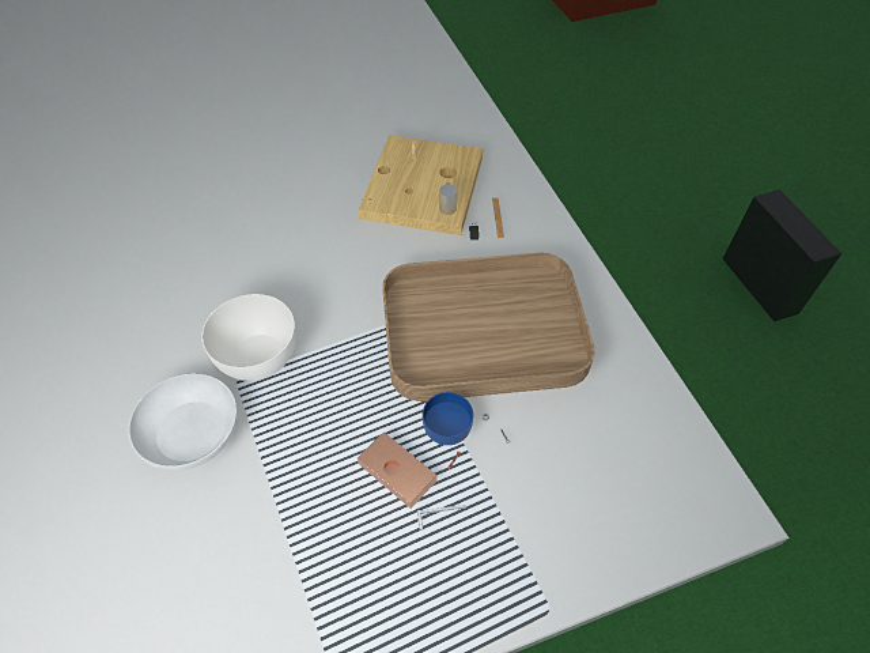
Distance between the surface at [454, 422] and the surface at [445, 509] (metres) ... 0.132
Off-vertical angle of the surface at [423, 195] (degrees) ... 90
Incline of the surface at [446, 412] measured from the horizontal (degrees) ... 0
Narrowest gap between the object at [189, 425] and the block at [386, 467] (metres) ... 0.177
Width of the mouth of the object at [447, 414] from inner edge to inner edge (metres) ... 0.070
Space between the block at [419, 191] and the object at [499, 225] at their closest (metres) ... 0.039
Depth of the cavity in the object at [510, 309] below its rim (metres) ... 0.033
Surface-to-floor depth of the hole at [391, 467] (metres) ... 0.011
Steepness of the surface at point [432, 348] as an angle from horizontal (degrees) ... 0
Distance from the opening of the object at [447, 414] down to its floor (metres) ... 0.024
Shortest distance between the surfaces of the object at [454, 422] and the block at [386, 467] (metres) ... 0.041
